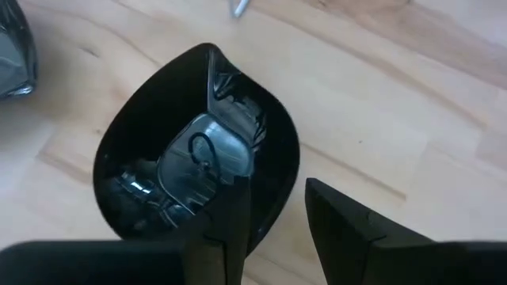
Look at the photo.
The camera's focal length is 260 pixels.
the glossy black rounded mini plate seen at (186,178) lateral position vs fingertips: left: 1.7 inches
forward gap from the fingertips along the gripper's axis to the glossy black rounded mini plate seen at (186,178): 0.5 inches
